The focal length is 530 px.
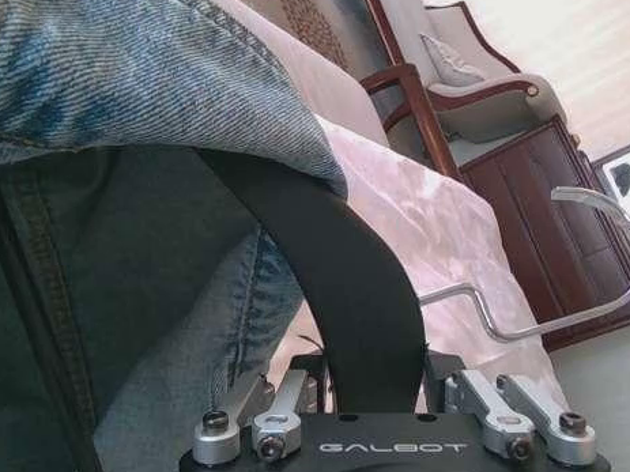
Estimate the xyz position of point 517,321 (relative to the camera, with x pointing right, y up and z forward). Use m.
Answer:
(0.485, -0.205, 1.236)

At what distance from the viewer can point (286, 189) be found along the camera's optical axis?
0.19 metres

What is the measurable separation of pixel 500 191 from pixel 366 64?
1.15 metres

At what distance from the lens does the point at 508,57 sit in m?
3.42

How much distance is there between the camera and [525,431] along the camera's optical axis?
111 millimetres

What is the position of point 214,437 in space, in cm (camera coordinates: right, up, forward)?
(-2.1, -4.3, 11.5)

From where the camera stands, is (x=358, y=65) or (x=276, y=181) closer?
(x=276, y=181)

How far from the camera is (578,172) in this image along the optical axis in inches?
106.72

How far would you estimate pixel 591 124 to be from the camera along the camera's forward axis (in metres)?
3.12

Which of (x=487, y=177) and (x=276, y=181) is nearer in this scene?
(x=276, y=181)

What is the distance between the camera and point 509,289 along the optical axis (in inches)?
51.71

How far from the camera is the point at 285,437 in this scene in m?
0.11

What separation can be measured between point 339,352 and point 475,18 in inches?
151.67

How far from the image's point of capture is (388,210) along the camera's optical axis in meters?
0.89

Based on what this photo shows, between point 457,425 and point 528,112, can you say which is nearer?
point 457,425

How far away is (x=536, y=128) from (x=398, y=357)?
2.97 meters

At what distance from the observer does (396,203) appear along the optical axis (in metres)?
0.92

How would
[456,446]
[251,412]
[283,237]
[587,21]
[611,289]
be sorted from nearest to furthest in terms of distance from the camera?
[456,446], [251,412], [283,237], [611,289], [587,21]

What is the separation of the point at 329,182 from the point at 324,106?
45.76 inches

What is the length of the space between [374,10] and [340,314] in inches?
128.81

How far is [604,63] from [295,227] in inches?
139.89

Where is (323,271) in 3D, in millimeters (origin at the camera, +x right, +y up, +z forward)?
(3, -13, 194)

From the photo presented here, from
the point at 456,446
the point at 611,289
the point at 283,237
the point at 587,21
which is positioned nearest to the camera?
the point at 456,446
